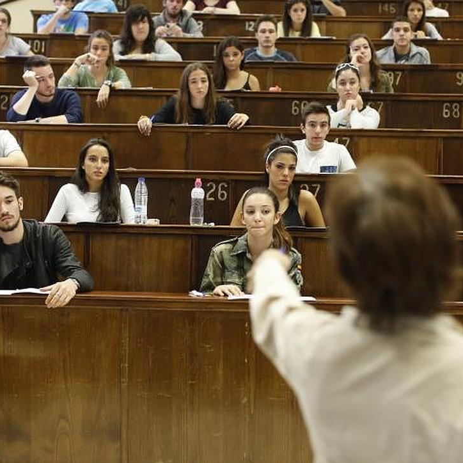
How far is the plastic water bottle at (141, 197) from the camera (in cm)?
393.8
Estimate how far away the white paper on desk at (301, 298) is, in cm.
294.9
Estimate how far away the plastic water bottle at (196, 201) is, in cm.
390.0
